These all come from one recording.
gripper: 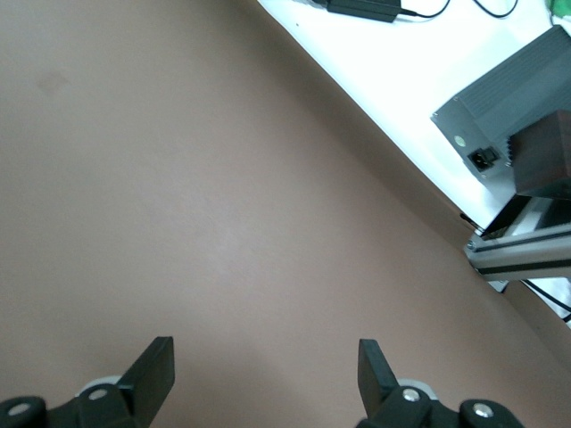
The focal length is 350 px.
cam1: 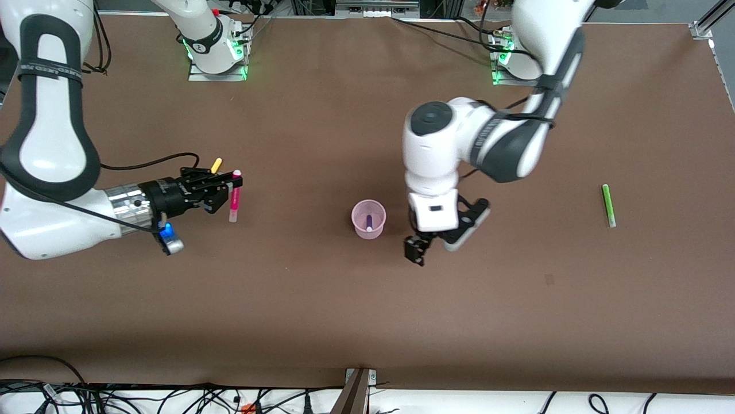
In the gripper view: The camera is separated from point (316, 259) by 16.3 in.
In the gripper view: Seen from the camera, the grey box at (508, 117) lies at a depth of 18.0 in.
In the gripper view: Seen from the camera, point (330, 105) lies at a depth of 18.3 in.
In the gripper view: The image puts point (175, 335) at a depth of 14.5 in.
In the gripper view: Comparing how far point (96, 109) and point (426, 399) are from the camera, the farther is point (96, 109).
